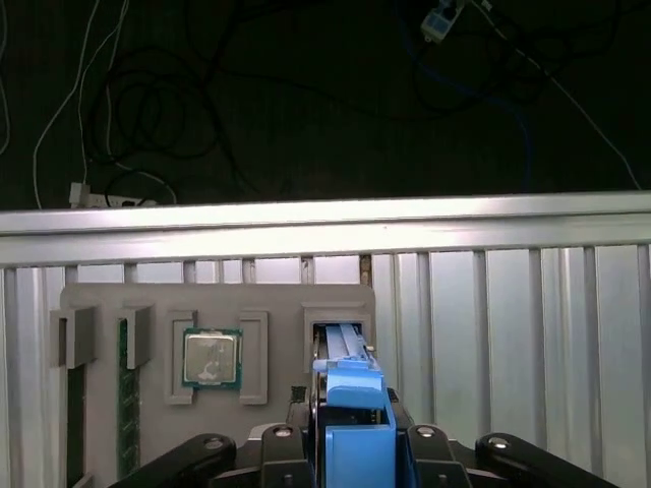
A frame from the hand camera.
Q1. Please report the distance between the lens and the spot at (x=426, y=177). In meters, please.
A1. I'd say 1.11 m.

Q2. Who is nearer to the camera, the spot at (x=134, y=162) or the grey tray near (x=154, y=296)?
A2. The grey tray near (x=154, y=296), it seems.

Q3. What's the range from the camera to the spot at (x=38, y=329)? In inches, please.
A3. Its depth is about 11 in.

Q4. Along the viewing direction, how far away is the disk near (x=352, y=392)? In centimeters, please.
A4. 13 cm, roughly.

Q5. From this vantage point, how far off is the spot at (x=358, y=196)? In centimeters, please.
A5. Roughly 110 cm from the viewpoint.

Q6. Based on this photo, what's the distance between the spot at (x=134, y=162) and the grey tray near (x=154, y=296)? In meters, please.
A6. roughly 0.97 m

